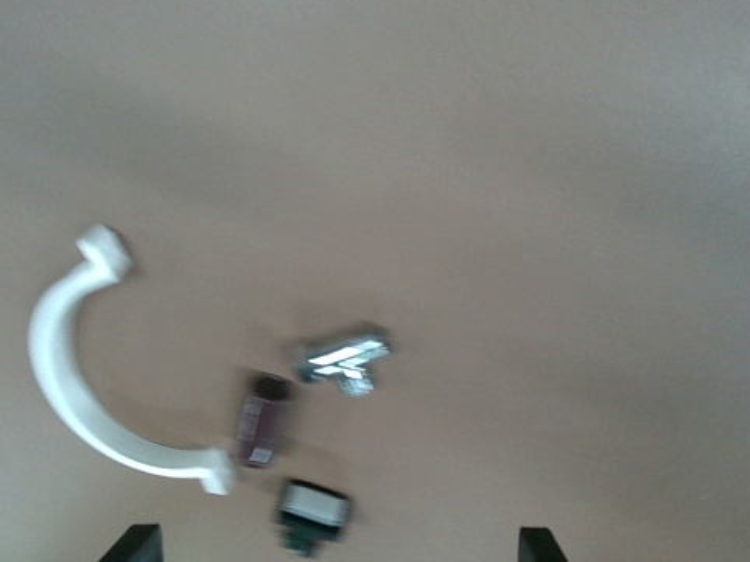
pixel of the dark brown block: x=260, y=421
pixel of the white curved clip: x=58, y=369
